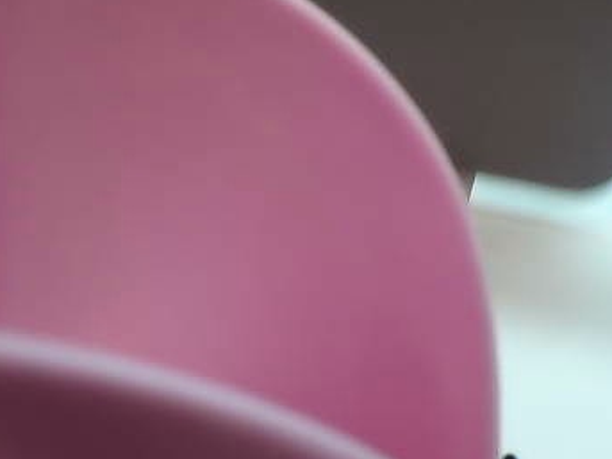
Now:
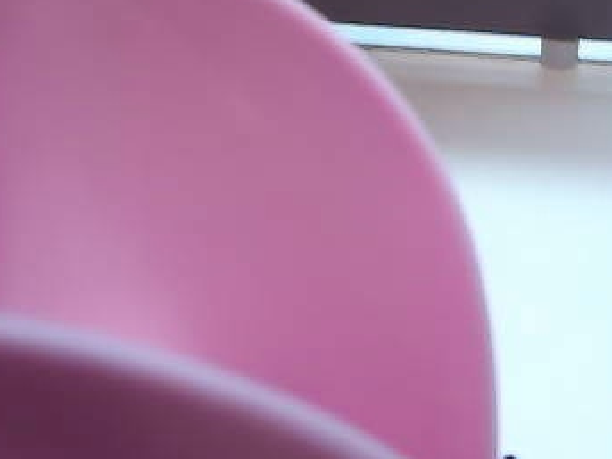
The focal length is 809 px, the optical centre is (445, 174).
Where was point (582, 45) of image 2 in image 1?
[476, 188]
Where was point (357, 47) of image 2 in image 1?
hidden
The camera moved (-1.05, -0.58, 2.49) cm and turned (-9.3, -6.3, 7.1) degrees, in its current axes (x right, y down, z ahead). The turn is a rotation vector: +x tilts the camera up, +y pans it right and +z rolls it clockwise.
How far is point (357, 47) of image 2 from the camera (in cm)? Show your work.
Same point in image 1: hidden, so can't triangulate
Depth ≈ 52.2 cm
